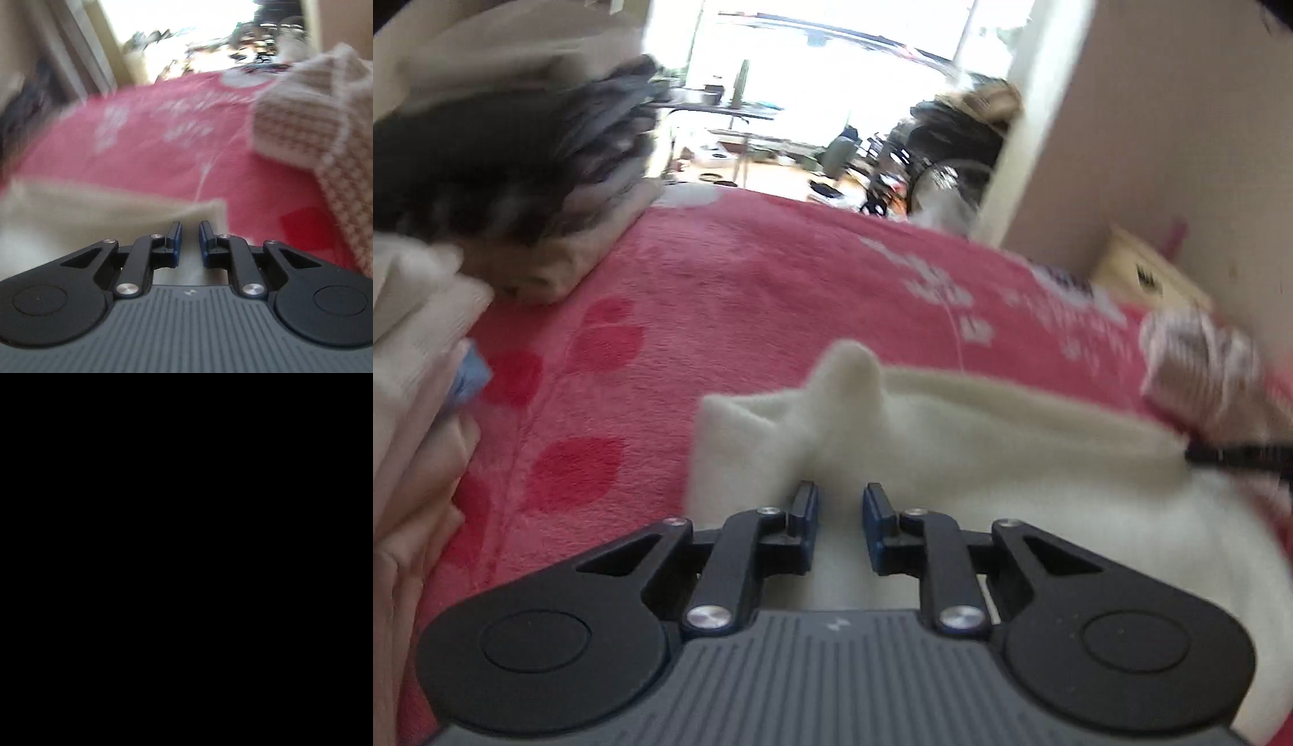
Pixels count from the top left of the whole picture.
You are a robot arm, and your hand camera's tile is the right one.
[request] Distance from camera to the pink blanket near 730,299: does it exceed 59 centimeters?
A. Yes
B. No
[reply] B.
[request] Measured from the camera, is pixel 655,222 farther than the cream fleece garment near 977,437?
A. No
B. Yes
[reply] B.
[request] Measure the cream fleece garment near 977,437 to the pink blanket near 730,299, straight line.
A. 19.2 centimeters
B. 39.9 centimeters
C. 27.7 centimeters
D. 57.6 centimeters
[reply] A.
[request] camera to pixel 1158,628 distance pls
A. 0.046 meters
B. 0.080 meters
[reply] A.
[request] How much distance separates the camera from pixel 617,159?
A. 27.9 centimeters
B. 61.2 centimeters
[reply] A.
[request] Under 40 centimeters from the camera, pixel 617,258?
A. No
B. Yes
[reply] B.
